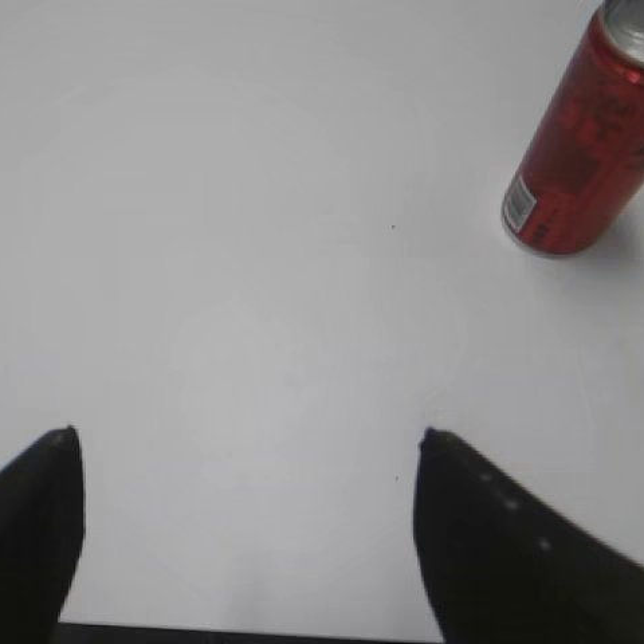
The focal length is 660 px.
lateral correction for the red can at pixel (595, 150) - Right.
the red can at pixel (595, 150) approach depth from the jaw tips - 7.9 in.
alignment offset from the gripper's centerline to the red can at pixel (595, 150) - Right: 6.2 in, up: 1.3 in.
